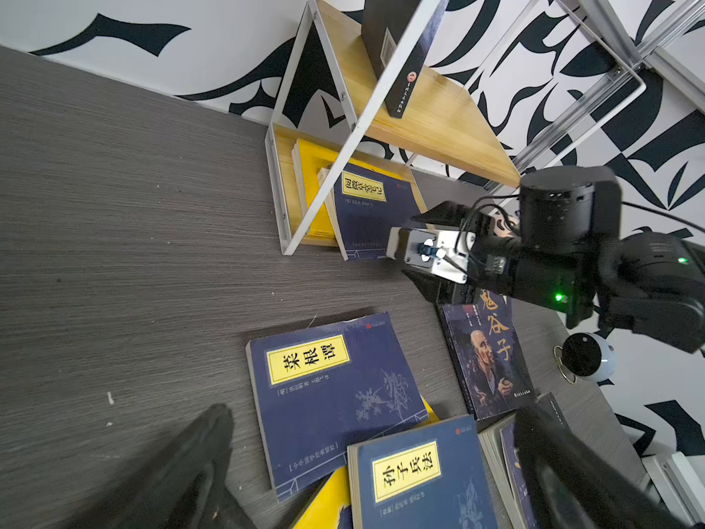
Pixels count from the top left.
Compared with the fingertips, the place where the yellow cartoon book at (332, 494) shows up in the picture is lower.
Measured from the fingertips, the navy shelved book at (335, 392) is 10 inches away.
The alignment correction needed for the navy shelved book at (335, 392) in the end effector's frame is 1 inch left and 7 inches down.
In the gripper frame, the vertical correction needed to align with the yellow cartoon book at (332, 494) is 9 inches down.
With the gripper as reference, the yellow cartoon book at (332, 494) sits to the left.
